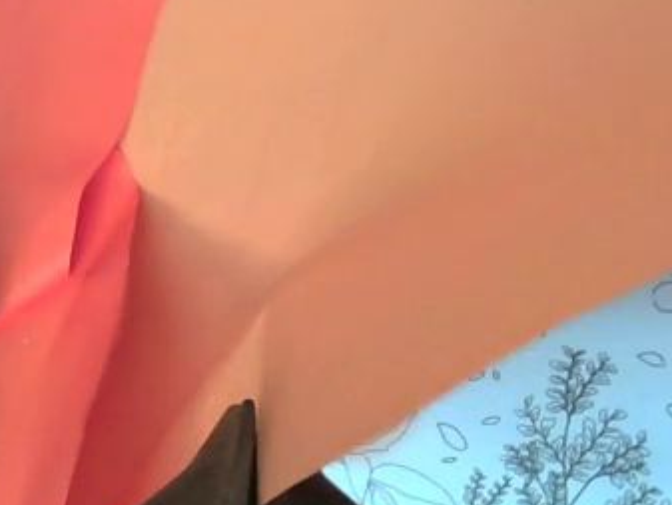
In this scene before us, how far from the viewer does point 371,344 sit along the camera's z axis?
206mm

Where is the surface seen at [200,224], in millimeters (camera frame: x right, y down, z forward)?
(-39, -8, 224)

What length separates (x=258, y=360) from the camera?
0.22 m

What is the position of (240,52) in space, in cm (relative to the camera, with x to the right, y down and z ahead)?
(-2.7, -5.4, 21.9)

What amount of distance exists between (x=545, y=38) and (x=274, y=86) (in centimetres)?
7.0

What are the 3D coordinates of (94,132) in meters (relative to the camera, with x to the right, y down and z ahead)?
(-0.072, -0.036, 0.232)

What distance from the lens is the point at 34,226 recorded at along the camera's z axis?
236mm

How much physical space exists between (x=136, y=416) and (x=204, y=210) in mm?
65

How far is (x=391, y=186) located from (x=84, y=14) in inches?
4.10

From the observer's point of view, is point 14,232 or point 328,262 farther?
point 14,232

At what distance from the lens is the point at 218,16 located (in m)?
0.22

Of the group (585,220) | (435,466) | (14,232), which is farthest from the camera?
(14,232)

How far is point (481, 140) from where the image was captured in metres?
0.20

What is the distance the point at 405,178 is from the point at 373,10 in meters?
0.04

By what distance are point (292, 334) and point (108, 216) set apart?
0.222 feet

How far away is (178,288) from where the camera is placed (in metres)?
0.23

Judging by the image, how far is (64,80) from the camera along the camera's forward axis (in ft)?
0.76

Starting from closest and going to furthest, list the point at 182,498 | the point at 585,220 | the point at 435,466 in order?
the point at 182,498
the point at 585,220
the point at 435,466

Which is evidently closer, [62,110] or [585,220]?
[585,220]

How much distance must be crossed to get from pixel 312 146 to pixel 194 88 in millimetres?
39

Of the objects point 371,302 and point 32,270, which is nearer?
point 371,302

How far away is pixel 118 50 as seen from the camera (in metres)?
0.23

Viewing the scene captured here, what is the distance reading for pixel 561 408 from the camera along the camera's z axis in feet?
0.68
